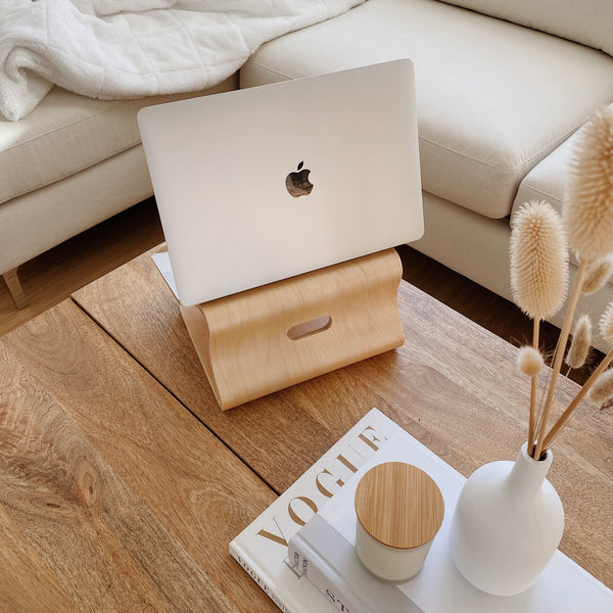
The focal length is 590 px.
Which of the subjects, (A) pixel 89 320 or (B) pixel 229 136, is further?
(A) pixel 89 320

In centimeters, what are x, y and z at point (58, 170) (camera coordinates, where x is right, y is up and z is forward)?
(-55, 30, 130)

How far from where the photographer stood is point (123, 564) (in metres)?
0.59

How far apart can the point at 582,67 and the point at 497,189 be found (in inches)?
18.5

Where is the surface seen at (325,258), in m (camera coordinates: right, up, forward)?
(0.02, 0.06, 0.74)

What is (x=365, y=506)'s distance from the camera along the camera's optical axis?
0.51m

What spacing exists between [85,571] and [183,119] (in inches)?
18.4

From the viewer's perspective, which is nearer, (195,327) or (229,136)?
(229,136)

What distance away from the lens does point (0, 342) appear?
811 millimetres

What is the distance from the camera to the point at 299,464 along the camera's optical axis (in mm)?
686

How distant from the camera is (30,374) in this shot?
0.77 meters

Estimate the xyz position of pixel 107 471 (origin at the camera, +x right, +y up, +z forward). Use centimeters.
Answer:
(-23, -19, 67)

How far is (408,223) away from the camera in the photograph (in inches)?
30.3

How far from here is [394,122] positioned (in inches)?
27.9

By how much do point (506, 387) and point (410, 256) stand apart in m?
0.85

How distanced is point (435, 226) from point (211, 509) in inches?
35.5

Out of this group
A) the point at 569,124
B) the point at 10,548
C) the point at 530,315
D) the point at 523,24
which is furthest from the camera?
the point at 523,24

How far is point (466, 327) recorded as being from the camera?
84cm

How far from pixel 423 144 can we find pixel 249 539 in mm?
889

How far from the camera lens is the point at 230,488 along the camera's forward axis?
660 millimetres

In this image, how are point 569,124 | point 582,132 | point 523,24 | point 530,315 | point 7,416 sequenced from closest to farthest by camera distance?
point 582,132, point 530,315, point 7,416, point 569,124, point 523,24

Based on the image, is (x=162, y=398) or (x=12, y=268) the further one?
(x=12, y=268)

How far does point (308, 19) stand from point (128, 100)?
1.76 ft
